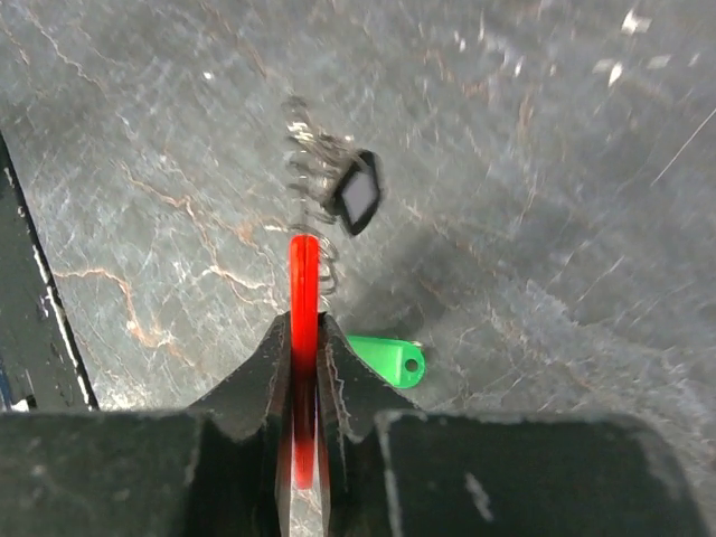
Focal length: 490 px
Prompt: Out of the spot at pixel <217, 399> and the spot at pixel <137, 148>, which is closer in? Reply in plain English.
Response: In this photo, of the spot at pixel <217, 399> and the spot at pixel <137, 148>, the one closer to the camera is the spot at pixel <217, 399>.

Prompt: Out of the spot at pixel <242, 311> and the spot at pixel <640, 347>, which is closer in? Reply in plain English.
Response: In this photo, of the spot at pixel <242, 311> and the spot at pixel <640, 347>, the one closer to the camera is the spot at pixel <640, 347>.

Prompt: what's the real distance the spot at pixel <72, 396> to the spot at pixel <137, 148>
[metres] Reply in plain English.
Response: From the spot at pixel <72, 396> to the spot at pixel <137, 148> it is 0.163 meters.

